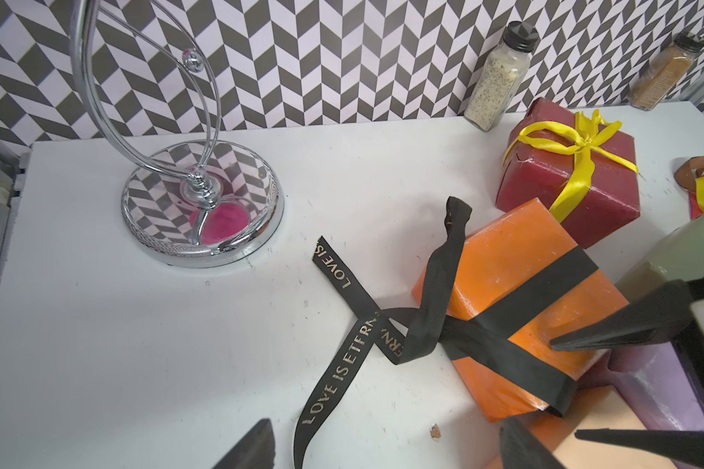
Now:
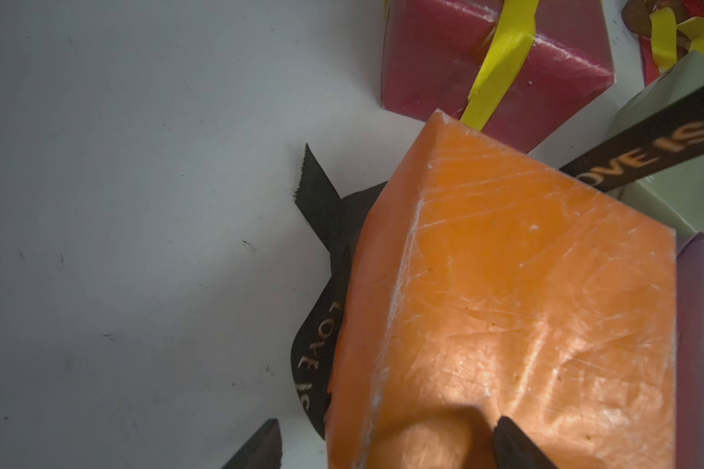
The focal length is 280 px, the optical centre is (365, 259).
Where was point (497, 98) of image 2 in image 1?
[567, 213]
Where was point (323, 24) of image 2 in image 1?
[464, 160]
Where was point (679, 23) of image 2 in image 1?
out of view
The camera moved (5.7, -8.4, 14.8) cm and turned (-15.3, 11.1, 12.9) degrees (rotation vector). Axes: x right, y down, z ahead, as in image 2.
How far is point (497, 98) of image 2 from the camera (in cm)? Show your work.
In image 1: (567, 213)
Lens distortion: small, but non-square pixels can throw off triangulation
Estimated depth ~ 18.6 cm
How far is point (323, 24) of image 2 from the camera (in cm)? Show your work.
In image 1: (464, 160)
Lens distortion: small, but non-square pixels can throw off triangulation
Estimated depth ~ 22.5 cm
